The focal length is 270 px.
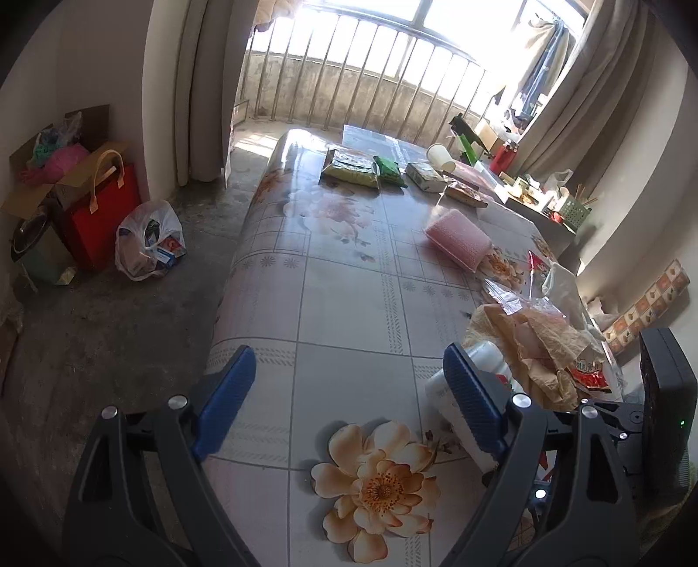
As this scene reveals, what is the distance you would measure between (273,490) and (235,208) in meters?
1.076

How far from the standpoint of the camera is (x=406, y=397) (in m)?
0.196

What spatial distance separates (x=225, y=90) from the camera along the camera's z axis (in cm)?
76.0

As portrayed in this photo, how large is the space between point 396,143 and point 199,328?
0.832 metres

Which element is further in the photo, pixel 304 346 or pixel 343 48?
pixel 343 48

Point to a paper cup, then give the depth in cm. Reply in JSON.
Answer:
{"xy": [441, 155], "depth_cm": 70.5}

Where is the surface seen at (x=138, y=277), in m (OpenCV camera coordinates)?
(-0.659, 0.001, 0.641)

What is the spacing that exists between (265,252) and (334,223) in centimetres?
9.6

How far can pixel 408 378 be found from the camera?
0.683 feet

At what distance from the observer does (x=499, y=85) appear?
137.2 cm

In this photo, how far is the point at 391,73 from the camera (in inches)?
62.02

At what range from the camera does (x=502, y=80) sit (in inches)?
52.22

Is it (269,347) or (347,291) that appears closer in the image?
(269,347)

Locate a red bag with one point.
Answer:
(103, 210)

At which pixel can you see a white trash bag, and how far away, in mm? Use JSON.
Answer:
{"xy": [148, 240], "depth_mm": 685}

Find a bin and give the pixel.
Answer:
(39, 257)

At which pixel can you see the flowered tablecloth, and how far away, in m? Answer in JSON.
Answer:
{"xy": [340, 288], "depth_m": 0.255}

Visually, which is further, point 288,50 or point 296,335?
point 288,50

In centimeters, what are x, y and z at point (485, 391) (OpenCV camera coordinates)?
(4.6, 3.9, 7.8)

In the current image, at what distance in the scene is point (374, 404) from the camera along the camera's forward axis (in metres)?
0.185

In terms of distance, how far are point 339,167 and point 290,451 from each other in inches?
14.74

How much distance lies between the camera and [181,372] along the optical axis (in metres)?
0.547

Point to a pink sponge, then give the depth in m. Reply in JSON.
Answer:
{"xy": [458, 238], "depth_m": 0.329}
